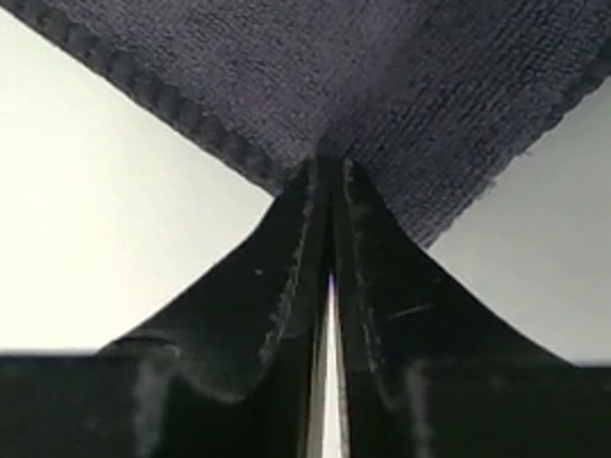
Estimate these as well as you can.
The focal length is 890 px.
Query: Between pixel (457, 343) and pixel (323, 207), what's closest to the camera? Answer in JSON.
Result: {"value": "pixel (457, 343)"}
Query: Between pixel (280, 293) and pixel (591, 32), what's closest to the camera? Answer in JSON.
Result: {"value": "pixel (280, 293)"}
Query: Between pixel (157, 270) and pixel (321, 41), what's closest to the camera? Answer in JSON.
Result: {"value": "pixel (321, 41)"}
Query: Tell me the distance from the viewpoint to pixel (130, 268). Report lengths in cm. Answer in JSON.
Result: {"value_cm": 18.5}
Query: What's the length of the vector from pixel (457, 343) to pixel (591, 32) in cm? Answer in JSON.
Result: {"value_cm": 5.8}
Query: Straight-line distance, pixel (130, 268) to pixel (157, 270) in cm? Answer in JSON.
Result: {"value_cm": 0.6}
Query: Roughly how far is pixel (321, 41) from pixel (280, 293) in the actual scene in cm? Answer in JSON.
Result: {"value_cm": 5.3}
